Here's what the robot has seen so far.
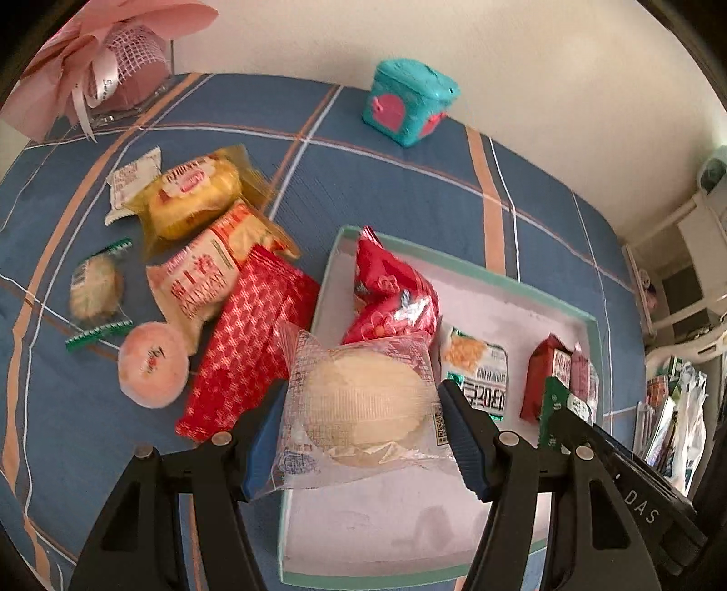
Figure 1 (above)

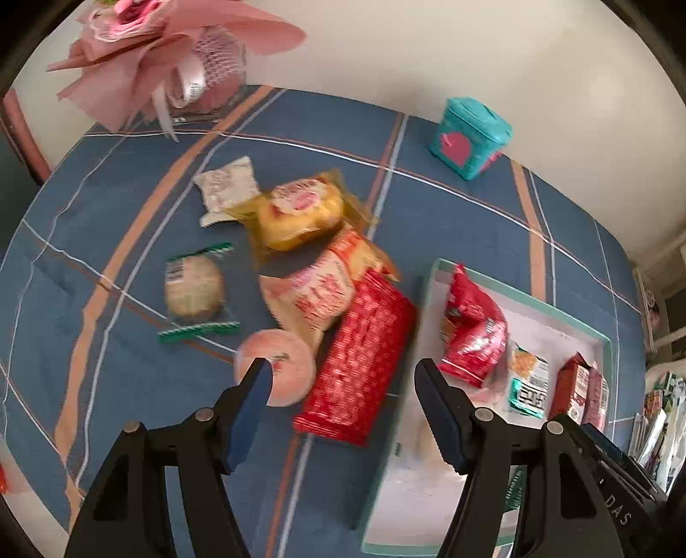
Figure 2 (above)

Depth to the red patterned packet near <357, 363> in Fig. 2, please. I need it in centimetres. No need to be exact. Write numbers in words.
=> seventeen centimetres
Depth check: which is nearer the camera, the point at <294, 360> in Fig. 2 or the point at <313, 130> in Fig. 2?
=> the point at <294, 360> in Fig. 2
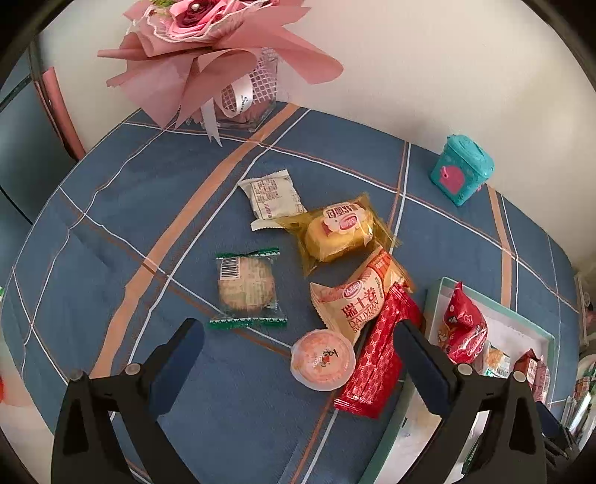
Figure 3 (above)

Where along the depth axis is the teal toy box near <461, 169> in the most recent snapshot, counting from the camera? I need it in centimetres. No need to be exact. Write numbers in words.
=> twenty-four centimetres
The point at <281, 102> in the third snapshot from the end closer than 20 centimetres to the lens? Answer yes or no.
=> no
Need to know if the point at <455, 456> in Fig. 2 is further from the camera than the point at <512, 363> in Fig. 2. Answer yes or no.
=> no
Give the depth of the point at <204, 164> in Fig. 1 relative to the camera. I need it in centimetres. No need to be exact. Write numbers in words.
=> fifteen centimetres
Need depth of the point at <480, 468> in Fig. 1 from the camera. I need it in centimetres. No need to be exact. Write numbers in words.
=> seven centimetres
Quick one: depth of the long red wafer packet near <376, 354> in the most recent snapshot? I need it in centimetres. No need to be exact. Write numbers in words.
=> seventeen centimetres
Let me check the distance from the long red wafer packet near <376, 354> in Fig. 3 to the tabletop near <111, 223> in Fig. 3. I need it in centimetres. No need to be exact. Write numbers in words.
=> thirty-four centimetres
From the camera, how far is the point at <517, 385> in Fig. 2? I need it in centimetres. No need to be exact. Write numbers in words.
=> seventeen centimetres
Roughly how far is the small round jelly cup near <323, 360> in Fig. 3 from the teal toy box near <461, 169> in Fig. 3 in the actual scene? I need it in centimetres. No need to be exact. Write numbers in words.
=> thirty centimetres
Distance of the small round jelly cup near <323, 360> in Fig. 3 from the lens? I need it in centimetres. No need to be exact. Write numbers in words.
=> sixteen centimetres
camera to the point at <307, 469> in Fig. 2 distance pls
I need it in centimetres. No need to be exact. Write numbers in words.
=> sixteen centimetres
